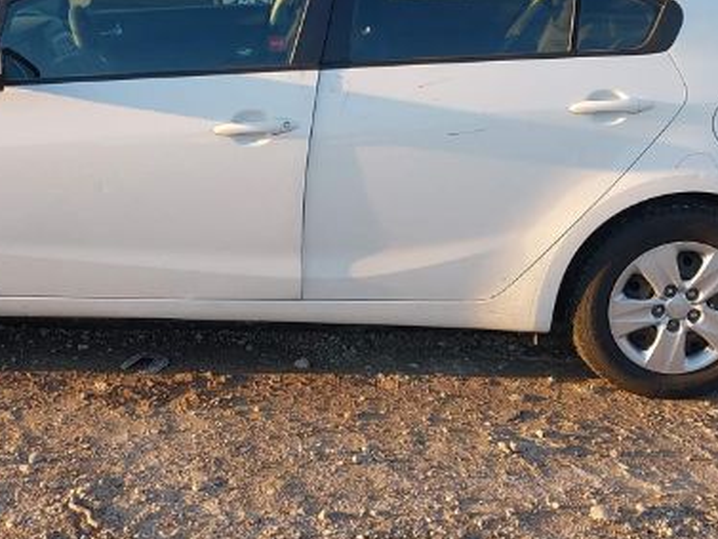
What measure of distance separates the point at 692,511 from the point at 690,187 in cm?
107

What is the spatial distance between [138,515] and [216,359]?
3.73 feet

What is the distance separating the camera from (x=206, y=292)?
4150mm

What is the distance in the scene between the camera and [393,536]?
3.48 m

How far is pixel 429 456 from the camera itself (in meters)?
3.93

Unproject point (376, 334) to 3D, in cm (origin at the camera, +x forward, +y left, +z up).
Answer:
(488, -6, -25)

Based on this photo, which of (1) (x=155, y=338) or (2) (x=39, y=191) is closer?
(2) (x=39, y=191)

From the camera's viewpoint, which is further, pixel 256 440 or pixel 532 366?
pixel 532 366

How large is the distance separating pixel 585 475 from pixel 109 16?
7.02ft

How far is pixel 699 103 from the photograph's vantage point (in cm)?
416

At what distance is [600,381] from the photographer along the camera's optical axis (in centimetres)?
459

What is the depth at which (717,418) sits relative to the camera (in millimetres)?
4369

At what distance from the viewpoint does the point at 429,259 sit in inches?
164

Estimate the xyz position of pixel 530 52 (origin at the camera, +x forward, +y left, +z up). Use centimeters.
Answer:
(415, -57, 73)

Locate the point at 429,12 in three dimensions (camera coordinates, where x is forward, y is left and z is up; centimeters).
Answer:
(418, -24, 88)

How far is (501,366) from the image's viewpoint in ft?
15.4

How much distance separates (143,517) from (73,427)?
0.60 metres

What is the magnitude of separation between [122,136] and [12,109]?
0.38 m

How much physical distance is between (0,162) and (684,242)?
2.30 metres

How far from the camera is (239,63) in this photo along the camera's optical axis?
158 inches

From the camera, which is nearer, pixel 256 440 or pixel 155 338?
pixel 256 440
